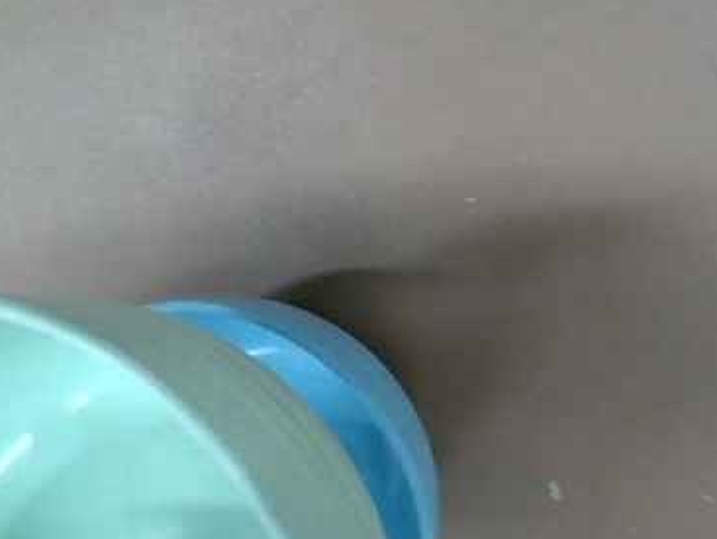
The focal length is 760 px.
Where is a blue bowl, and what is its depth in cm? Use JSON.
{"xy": [308, 351], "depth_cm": 20.9}
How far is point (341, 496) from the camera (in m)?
0.13
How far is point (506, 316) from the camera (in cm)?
24.1
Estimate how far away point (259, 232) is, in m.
0.26
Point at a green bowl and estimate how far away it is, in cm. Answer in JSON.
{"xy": [61, 489], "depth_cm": 17.8}
